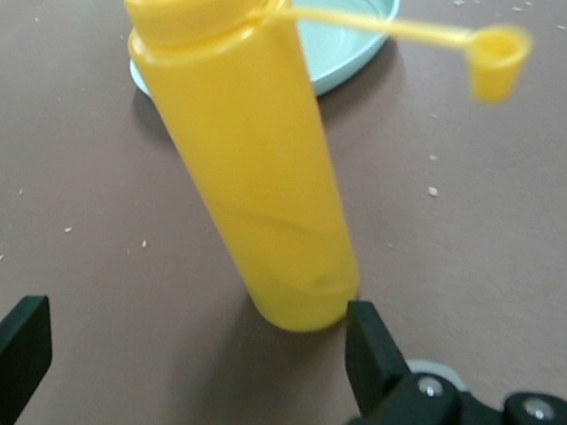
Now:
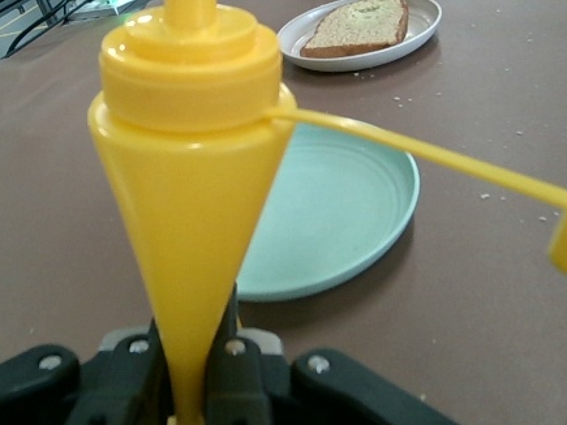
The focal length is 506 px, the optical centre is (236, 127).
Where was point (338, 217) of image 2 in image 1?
[320, 40]
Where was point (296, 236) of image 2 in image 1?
hidden
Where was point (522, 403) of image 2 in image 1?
[524, 142]
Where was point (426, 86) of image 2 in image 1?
out of view
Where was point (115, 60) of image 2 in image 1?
moved
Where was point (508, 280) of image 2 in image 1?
hidden
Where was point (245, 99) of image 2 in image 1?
moved
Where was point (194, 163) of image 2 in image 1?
moved
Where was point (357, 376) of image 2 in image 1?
on the gripper
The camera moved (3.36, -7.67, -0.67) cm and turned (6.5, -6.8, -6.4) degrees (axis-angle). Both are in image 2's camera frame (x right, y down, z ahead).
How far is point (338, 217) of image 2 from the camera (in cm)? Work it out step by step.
In image 1: (320, 40)
Lens distortion: small
Corrected for the turn = (320, 40) rotated by (-6.5, 6.8, 6.4) degrees = (388, 110)
Shift in y = 110 − 217 = -107 px
Pixels from centre = 110 − 127 = -17 px
Depth = (focal length × move down − pixels from centre × move ahead) ÷ shift = (506 × (-7.67) − (-17) × (-0.67)) ÷ (-107) = (-3881.02 − 11.39) ÷ (-107) = -3892.41 ÷ (-107) = 36.4 cm
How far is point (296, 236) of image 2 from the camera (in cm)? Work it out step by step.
In image 1: hidden, so can't triangulate
Depth ≈ 35.5 cm
